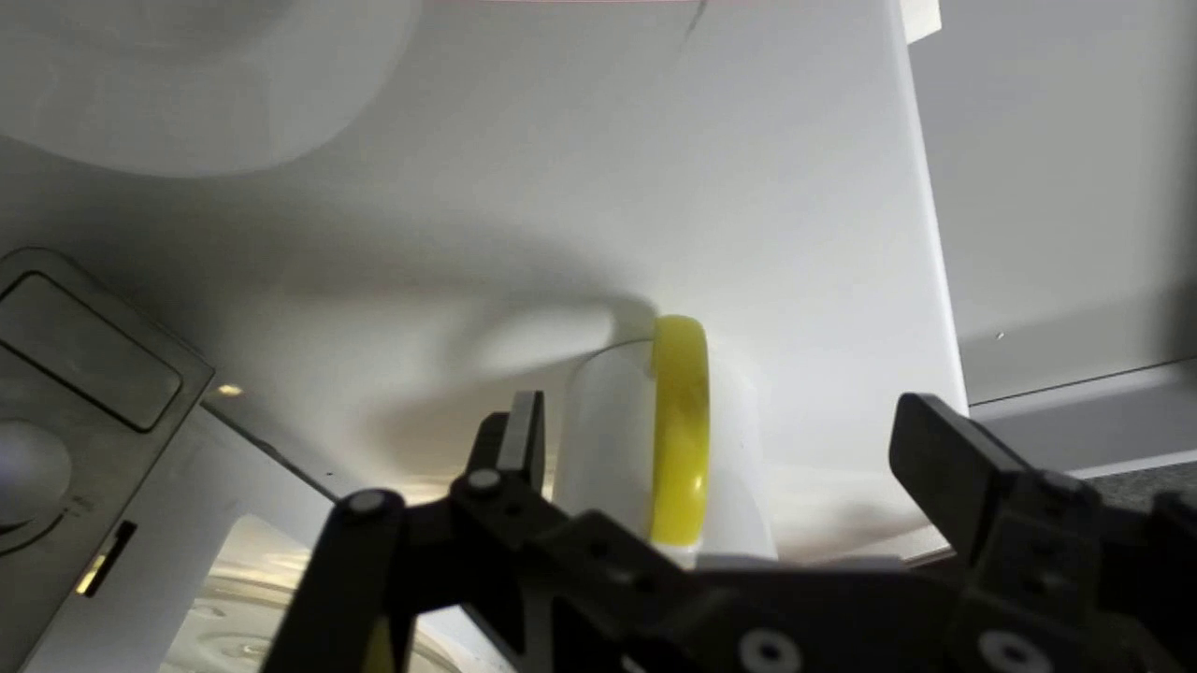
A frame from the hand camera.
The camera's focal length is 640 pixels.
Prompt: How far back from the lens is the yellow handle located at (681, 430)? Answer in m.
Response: 0.179

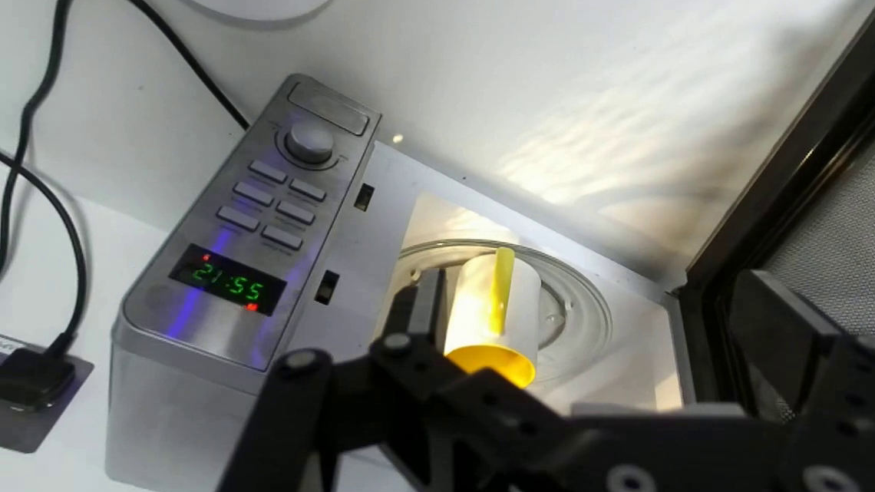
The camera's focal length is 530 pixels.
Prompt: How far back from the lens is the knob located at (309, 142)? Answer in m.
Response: 0.363

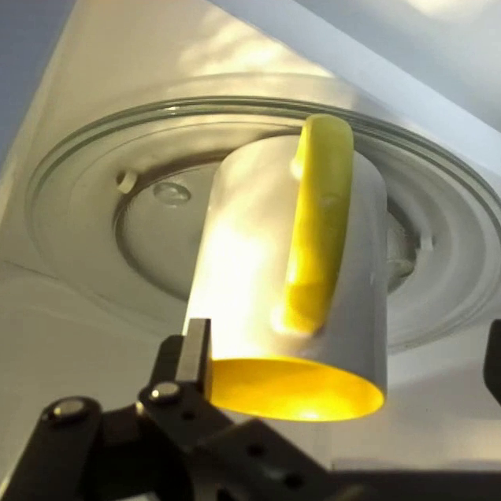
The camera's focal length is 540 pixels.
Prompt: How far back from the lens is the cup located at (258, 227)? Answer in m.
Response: 0.201

